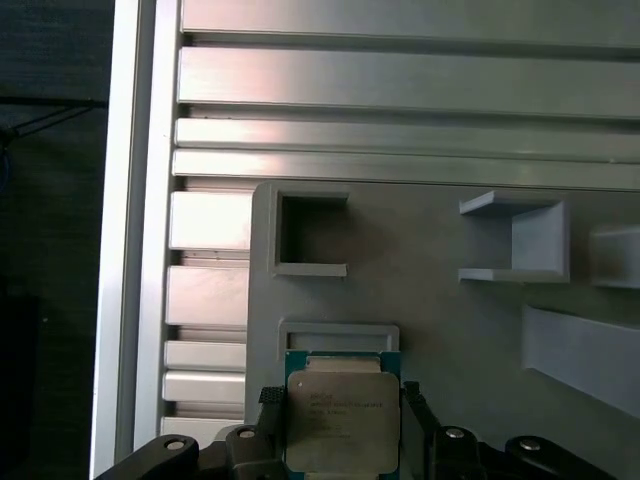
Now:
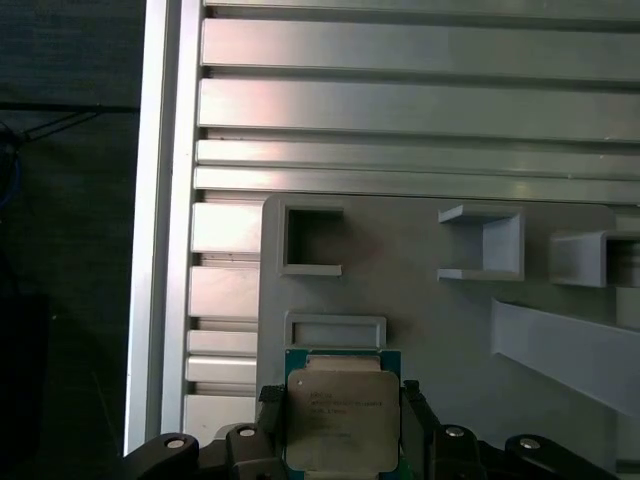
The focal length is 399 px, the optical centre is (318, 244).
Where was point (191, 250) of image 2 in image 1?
[169, 247]
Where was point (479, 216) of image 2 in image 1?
[514, 204]
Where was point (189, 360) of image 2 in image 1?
[166, 376]
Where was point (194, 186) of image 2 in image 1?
[173, 172]
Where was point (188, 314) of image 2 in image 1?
[165, 322]
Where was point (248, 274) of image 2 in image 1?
[236, 275]
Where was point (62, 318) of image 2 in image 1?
[53, 321]
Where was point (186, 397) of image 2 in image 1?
[163, 420]
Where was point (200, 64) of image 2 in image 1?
[180, 30]
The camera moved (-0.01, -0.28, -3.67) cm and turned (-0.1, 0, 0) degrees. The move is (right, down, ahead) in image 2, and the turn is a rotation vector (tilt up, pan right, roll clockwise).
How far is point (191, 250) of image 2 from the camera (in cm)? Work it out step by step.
Same point in image 1: (169, 247)
Lens distortion: small
Without the rotation = (169, 247) rotated by (0.1, 0, 0) degrees = (169, 246)
Parallax in x = 169 - 191 = -22 px
Pixels from centre = 169 - 318 = -149 px
Depth = (focal length * move right - pixels from centre * move ahead) / parallax = (399 * (-0.01) - (-149) * (-3.67)) / (-22) = (-3.99 - 546.83) / (-22) = -550.82 / (-22) = 25.0 cm
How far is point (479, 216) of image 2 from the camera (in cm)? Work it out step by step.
Same point in image 1: (514, 204)
Lens distortion: small
Without the rotation = (514, 204) rotated by (0.1, 0, 0) degrees = (514, 203)
Parallax in x = 514 - 479 = 35 px
Pixels from centre = 514 - 318 = 196 px
Depth = (focal length * move right - pixels from centre * move ahead) / parallax = (399 * (-0.01) - 196 * (-3.67)) / 35 = (-3.99 - (-719.32)) / 35 = 715.33 / 35 = 20.4 cm
